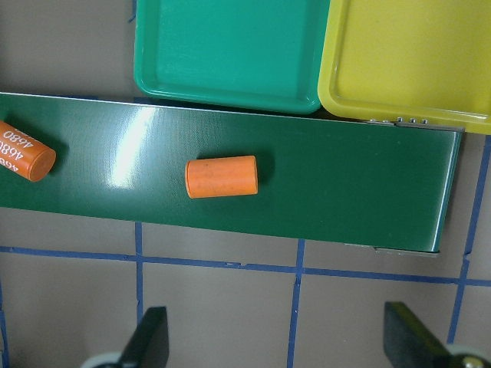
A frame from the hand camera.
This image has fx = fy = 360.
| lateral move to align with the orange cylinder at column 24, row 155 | 27.5 cm to the left |
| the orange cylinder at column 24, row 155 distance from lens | 42.0 cm |
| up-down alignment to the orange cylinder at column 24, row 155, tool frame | 6.3 cm up |
